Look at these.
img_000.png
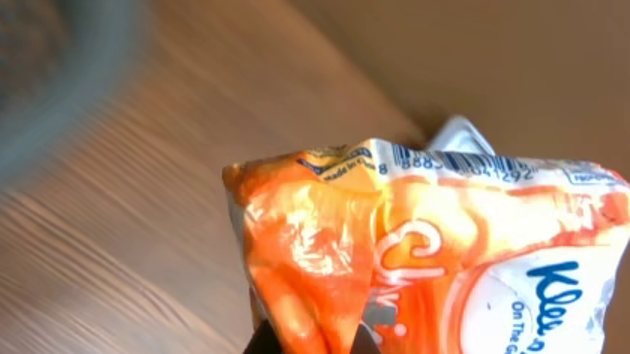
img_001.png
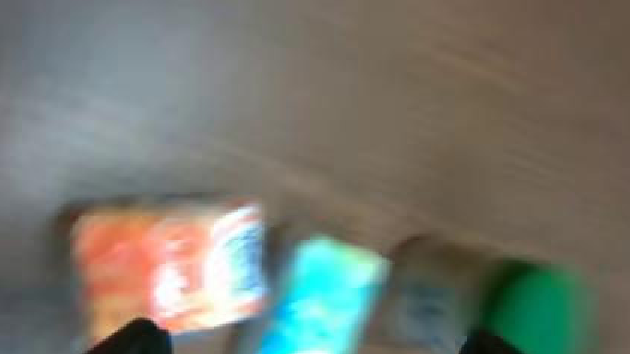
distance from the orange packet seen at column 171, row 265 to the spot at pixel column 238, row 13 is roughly 114 mm
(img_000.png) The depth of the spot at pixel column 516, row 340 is 94 mm.
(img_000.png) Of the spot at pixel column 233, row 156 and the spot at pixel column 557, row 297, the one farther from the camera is the spot at pixel column 233, row 156.
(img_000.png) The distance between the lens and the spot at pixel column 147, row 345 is 408 mm.
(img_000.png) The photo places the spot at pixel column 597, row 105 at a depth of 545 mm.
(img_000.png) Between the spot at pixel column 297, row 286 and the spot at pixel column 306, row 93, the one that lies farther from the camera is the spot at pixel column 306, row 93.
